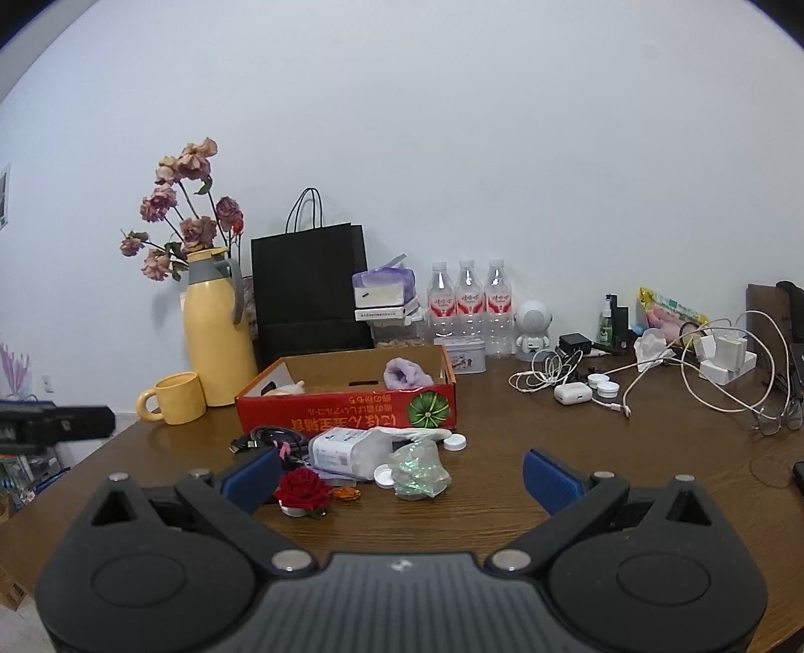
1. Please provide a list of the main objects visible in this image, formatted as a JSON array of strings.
["yellow jug", "dried flowers", "yellow mug", "black paper bag", "open red box", "plastic bottles", "white cables", "red artificial rose", "crumpled clear wrapper", "white robot-shaped device", "wooden table", "gripper"]
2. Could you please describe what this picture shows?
The picture shows a black gripper in front of a brown wooden table that holds a yellow jug of flowers, a black paper bag, an open red box, bottles, cables and assorted small items against a white wall.
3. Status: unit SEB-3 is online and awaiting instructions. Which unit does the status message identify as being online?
SEB-3
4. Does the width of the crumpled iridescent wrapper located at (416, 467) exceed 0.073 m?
No
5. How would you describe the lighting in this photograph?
The scene is evenly lit with soft, slightly cool indoor light.
